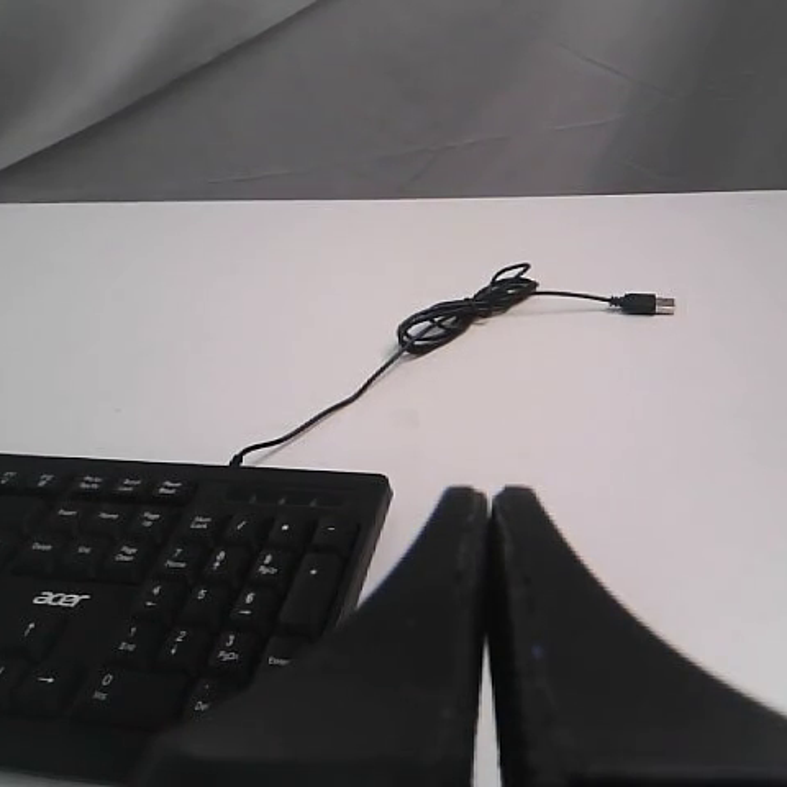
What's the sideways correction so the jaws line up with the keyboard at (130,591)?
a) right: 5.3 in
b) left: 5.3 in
b
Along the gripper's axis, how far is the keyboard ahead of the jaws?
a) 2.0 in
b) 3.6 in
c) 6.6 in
c
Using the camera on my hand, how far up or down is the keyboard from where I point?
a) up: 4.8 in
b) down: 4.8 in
b
